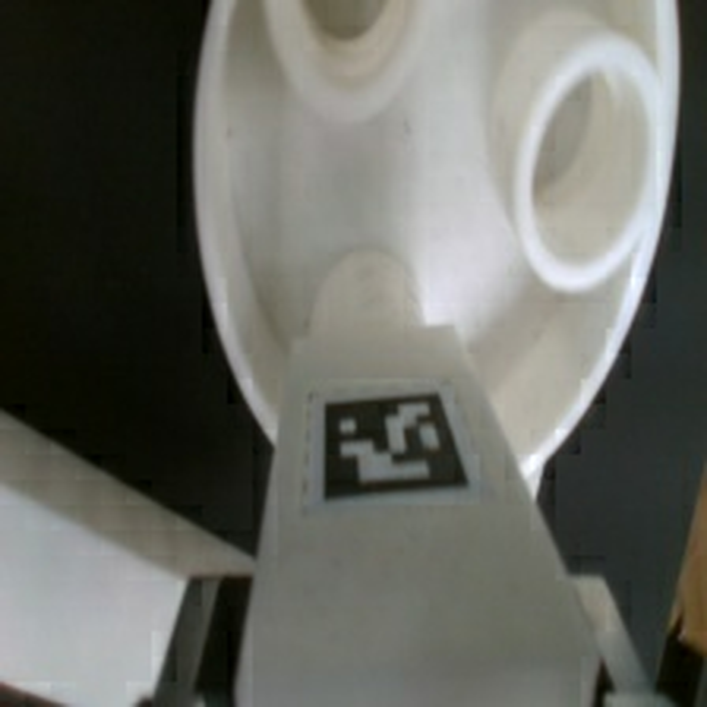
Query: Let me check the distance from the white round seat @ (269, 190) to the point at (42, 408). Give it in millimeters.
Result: 61
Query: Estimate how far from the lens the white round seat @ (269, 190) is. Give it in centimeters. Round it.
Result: 13
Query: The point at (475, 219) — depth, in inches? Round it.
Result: 6
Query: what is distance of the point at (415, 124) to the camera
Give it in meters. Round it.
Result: 0.14
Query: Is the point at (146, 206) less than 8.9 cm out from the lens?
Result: no
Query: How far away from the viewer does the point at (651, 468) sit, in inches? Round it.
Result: 9
